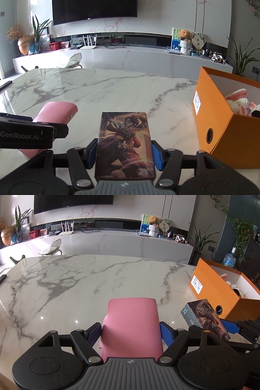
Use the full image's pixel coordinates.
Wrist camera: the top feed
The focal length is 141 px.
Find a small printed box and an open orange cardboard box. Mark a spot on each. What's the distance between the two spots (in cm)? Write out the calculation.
Small printed box: at (125, 144), depth ≈ 12.1 cm
Open orange cardboard box: at (239, 136), depth ≈ 14.8 cm
Difference in the image plane ≈ 16.5 cm
Depth difference = 14.8 - 12.1 = 2.7 cm
Total distance = √(difference in the image plane² + depth difference²) = √(16.5² + 2.7²) = 16.7 cm
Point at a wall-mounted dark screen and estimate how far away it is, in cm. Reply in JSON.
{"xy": [94, 2], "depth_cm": 127.5}
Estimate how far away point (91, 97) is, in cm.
39.3
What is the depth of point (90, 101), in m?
0.375
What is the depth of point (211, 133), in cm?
19.3
